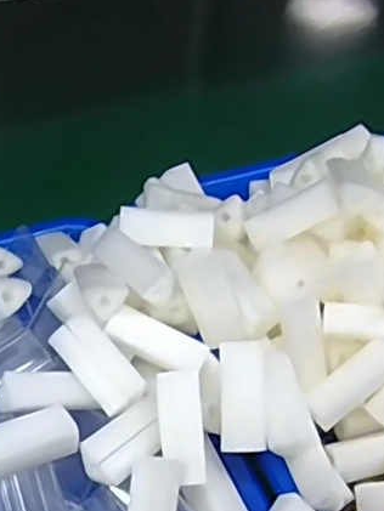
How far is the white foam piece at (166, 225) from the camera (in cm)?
33.4
